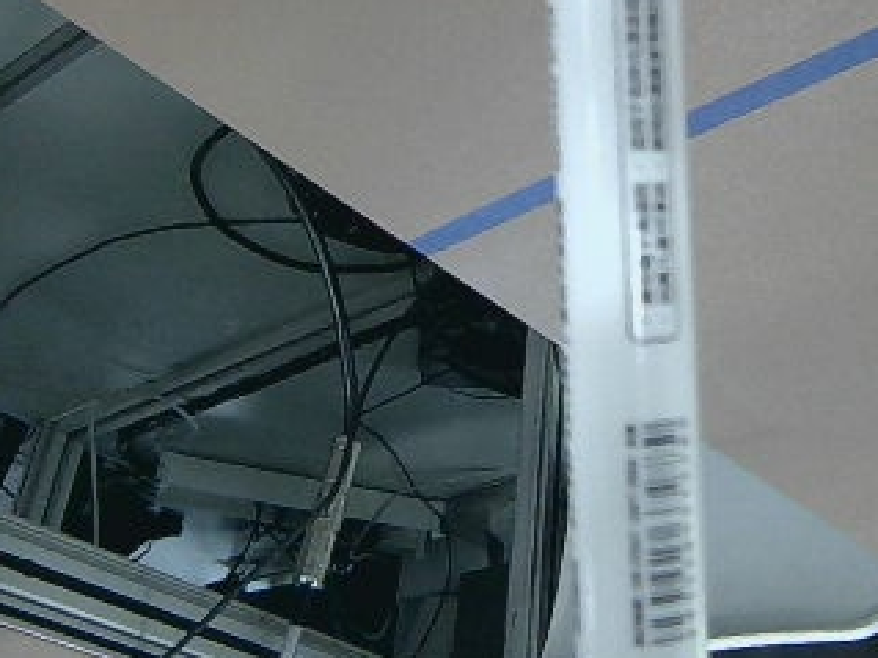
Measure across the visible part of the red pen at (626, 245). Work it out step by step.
Actual size ≈ 1.3 cm
Edges: (561, 249), (688, 243)
Size in pixels = √((688 − 561)² + (249 − 243)²) = 127 px
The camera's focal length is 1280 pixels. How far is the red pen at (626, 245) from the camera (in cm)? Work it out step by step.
Depth = focal length × actual size ÷ size in pixels = 1280 × 1.3 ÷ 127 = 13.1 cm
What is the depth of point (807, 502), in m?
0.581
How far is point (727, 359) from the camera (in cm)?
48.0
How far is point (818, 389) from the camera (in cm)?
49.6
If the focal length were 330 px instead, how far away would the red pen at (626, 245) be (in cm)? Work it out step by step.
Depth = focal length × actual size ÷ size in pixels = 330 × 1.3 ÷ 127 = 3.4 cm
